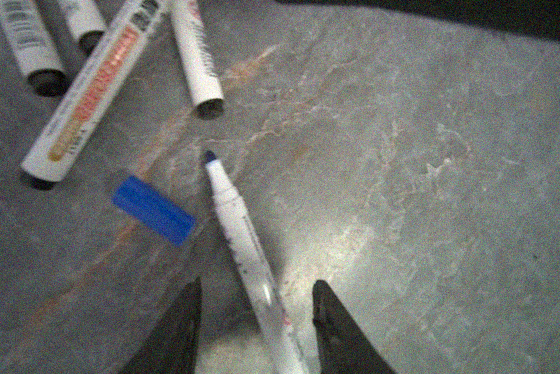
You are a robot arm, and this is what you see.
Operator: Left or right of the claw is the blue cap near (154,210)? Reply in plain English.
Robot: Hmm, left.
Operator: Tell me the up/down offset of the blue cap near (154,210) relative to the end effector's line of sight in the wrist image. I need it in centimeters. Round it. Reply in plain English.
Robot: Target offset 3 centimeters up.
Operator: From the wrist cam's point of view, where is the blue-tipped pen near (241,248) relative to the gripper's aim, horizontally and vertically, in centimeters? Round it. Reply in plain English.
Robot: Correction is 0 centimeters left and 1 centimeter up.
